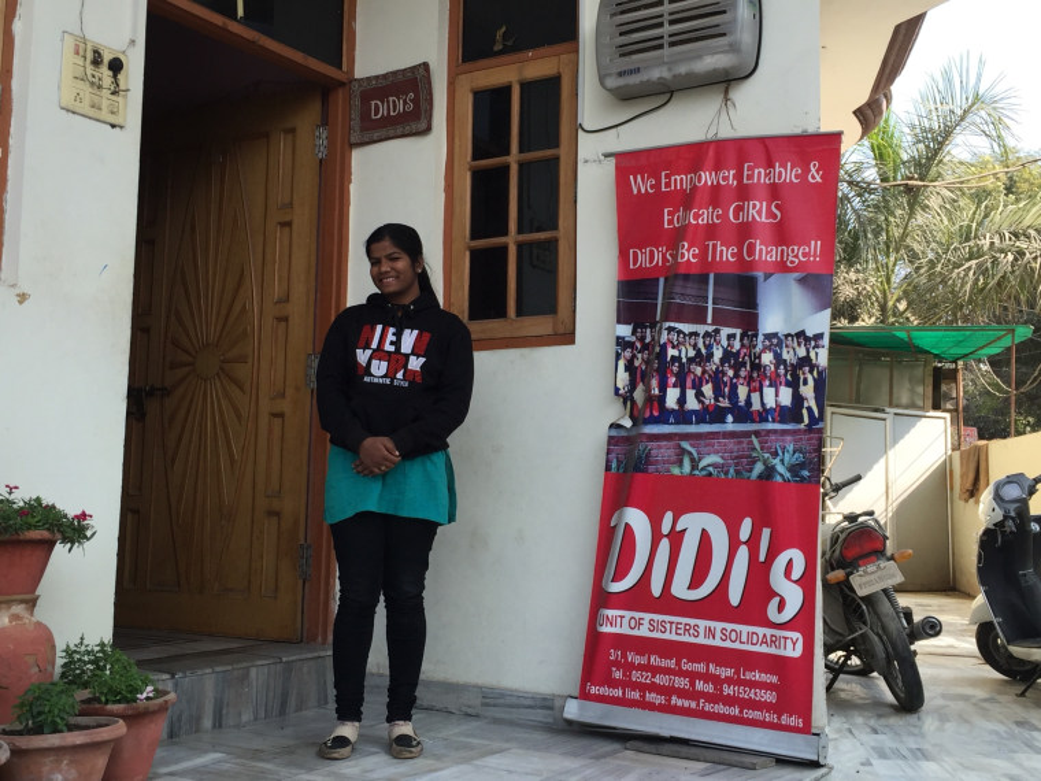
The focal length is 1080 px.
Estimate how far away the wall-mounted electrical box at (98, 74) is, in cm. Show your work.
Opposite edges: (63, 33), (124, 127)
Real size ≈ 33.5 cm
Size in pixels = √((124 - 63)² + (127 - 33)²) = 112 px
Distance = focal length · real size / size in pixels = 1080 · 33.5 / 112 = 323.0 cm
